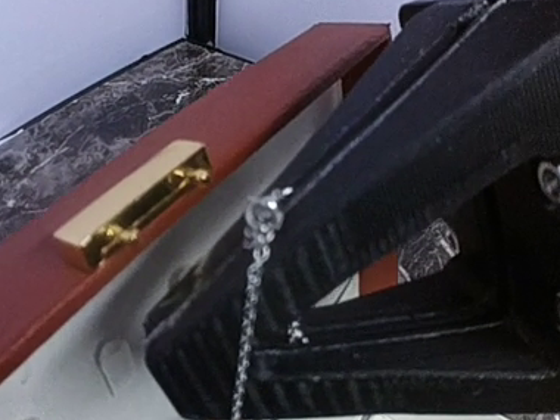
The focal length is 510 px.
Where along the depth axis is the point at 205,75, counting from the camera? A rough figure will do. I'd estimate 57 cm.
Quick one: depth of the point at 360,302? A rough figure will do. The camera is 9 cm from the point at 360,302.
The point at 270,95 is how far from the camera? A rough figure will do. Its depth is about 12 cm.
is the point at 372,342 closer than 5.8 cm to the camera nope
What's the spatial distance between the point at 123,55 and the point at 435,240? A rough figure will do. It's about 43 cm.
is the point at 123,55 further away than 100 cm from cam nope
